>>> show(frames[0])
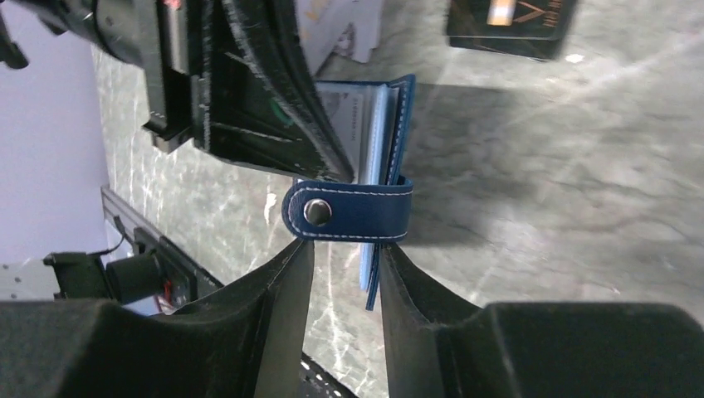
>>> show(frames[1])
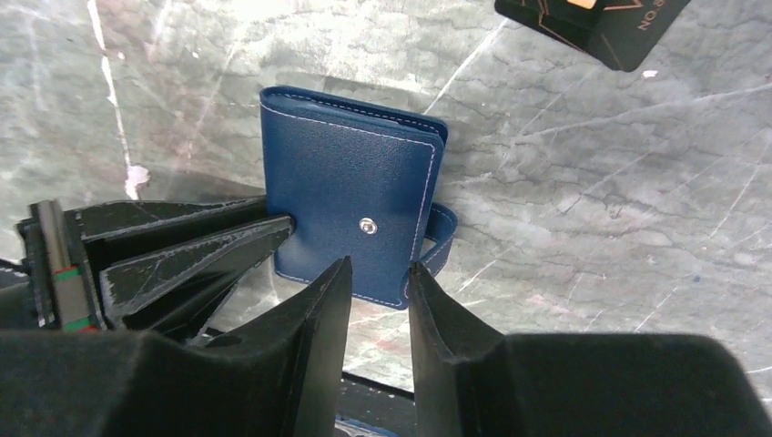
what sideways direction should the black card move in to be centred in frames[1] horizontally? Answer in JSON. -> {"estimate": "left"}
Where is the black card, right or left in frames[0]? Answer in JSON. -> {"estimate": "right"}
